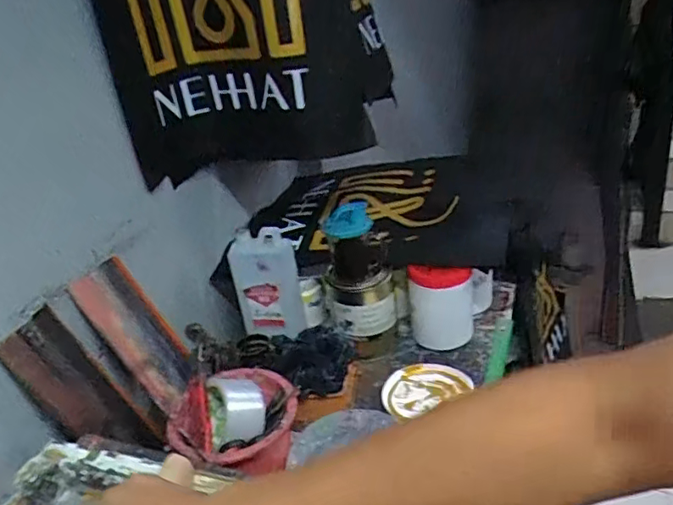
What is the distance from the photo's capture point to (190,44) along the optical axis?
0.90 meters

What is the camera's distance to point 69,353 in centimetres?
71.1

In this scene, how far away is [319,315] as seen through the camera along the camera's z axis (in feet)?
3.50

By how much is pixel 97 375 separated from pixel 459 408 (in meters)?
0.54

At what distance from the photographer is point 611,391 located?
29.6 cm

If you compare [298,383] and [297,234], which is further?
[297,234]

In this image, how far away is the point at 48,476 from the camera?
55.5 centimetres

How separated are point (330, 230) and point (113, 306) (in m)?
0.32

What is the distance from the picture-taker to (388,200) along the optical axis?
115.3cm

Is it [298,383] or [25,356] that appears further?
[298,383]

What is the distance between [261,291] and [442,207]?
1.286 ft

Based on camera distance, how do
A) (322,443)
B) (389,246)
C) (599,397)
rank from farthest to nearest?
1. (389,246)
2. (322,443)
3. (599,397)

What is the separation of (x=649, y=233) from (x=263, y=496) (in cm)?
237.4

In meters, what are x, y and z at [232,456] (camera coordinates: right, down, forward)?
(-0.114, 0.223, 0.638)

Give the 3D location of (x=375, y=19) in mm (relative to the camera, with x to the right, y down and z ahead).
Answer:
(75, -442, 1106)

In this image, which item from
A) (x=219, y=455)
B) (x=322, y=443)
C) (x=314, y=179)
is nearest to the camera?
(x=219, y=455)

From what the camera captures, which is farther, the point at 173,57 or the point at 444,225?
the point at 444,225

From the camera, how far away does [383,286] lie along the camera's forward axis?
0.92m

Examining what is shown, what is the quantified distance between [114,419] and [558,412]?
59.1 cm

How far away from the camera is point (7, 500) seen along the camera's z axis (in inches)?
20.44

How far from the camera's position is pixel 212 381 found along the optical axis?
719 millimetres

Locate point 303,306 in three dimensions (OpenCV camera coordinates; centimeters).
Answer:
(-5.8, 9.6, 103.7)
